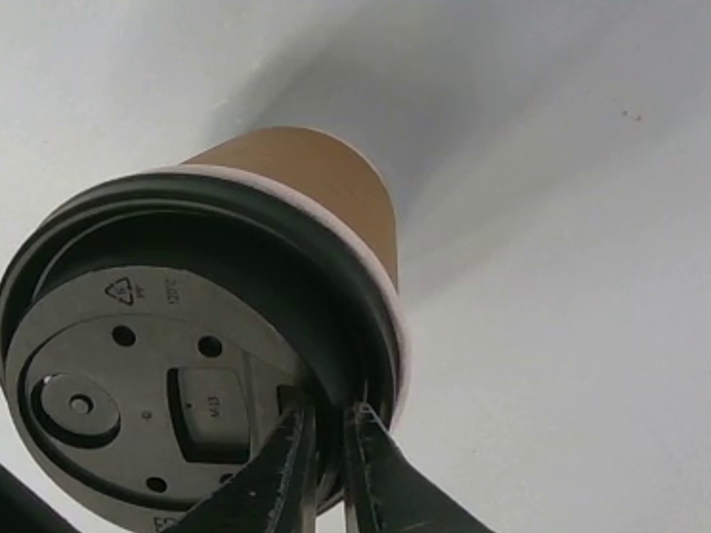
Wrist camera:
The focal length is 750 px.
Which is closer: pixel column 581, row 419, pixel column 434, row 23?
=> pixel column 434, row 23
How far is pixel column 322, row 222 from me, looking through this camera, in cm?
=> approx. 15 cm
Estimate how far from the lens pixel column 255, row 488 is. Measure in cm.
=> approx. 10 cm
